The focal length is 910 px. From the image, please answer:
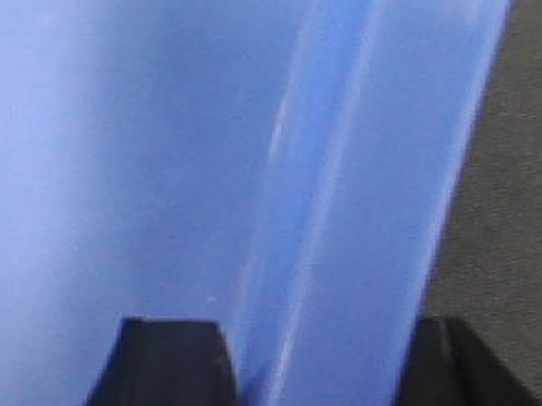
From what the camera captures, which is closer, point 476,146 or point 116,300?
point 116,300

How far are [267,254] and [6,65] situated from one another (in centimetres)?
5.5

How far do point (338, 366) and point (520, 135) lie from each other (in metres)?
0.231

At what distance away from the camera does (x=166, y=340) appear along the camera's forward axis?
0.343 ft

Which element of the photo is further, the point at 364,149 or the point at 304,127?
the point at 304,127

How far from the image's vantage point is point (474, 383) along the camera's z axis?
0.312 ft

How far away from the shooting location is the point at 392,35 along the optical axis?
0.330 ft

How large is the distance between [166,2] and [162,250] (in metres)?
0.044

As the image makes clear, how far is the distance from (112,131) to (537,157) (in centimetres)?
19.2

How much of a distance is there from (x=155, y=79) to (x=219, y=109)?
0.49 inches

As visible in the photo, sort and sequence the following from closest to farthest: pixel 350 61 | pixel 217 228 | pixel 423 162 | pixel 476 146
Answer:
pixel 423 162 < pixel 350 61 < pixel 217 228 < pixel 476 146

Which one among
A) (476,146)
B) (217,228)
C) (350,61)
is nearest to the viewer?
(350,61)

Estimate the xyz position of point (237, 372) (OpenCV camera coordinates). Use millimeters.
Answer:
(-4, 20, 111)

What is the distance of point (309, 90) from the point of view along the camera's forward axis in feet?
0.512

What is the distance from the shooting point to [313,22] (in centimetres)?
15.5

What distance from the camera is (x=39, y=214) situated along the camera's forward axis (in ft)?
0.528

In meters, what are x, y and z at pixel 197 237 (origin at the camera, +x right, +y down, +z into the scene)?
(-0.013, 0.006, 0.163)

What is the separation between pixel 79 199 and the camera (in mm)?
161

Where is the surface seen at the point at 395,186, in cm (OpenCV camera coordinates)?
(1.4, -0.2, 10.1)

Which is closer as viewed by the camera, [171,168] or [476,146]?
[171,168]

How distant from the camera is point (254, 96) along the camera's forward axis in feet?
0.523

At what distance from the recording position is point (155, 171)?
0.528 ft

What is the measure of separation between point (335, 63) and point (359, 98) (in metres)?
0.050
